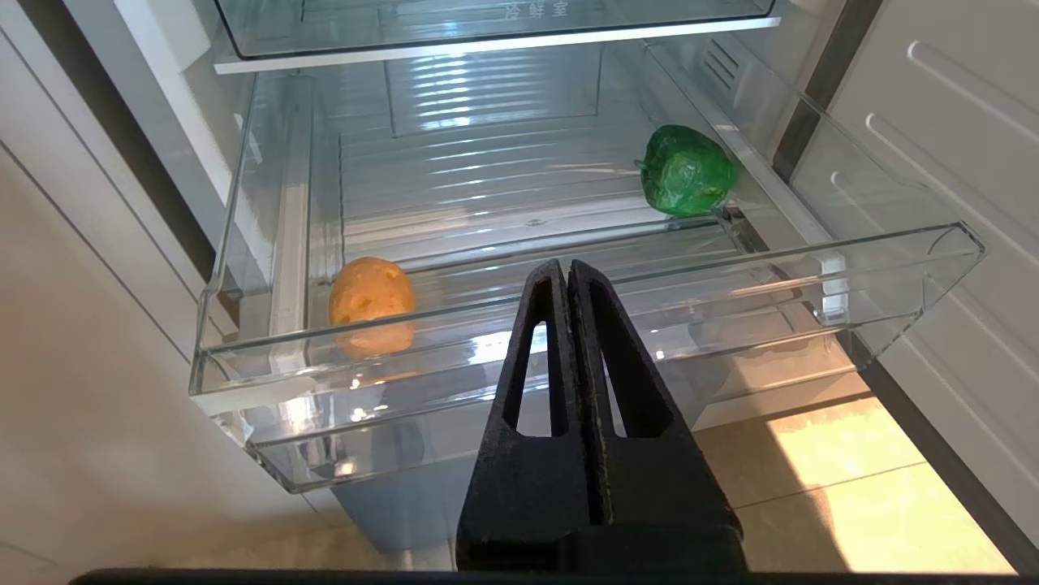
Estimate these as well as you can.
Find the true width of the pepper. 87 mm
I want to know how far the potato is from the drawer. 200 mm
